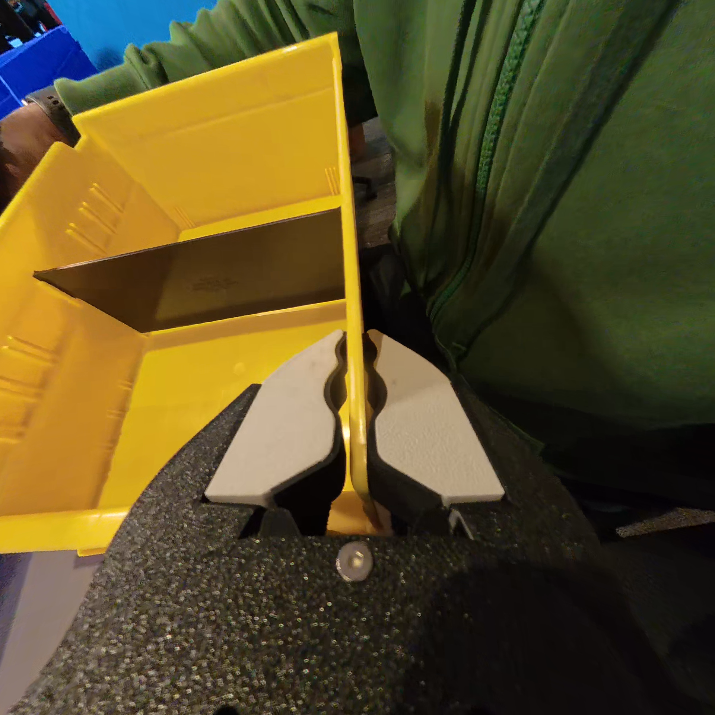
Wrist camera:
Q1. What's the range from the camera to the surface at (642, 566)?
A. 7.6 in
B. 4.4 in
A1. A. 7.6 in

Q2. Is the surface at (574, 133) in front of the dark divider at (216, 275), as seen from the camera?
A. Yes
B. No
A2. A. Yes

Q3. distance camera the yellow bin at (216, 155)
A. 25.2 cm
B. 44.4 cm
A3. A. 25.2 cm

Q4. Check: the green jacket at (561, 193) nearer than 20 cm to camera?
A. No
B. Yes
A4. B. Yes

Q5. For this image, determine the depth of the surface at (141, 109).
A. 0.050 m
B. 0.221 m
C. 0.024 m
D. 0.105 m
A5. B. 0.221 m

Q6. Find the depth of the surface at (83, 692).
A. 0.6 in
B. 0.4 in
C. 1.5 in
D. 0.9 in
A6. C. 1.5 in

